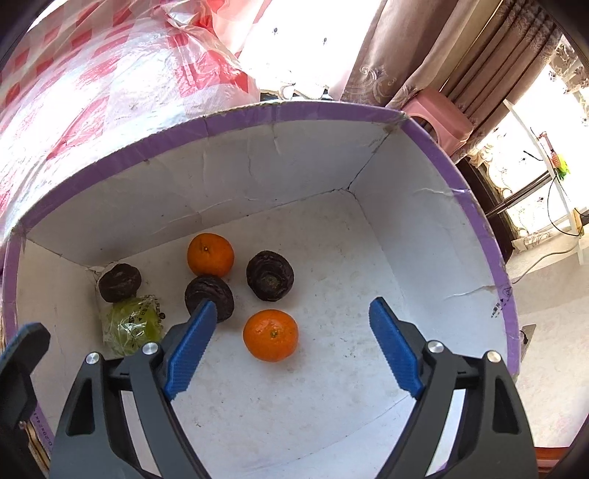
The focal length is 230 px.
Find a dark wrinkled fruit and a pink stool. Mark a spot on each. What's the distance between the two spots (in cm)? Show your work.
Dark wrinkled fruit: at (268, 273), depth ≈ 17.3 cm
Pink stool: at (452, 128), depth ≈ 63.5 cm
Gap in the image plane ≈ 78.7 cm
Depth gap = 63.5 - 17.3 = 46.2 cm
Distance = √(gap in the image plane² + depth gap²) = √(78.7² + 46.2²) = 91.3 cm
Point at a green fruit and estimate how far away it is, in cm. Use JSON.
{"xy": [133, 323], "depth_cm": 12.9}
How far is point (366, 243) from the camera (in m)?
0.225
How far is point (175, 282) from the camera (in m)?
0.177
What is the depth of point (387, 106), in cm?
79.2
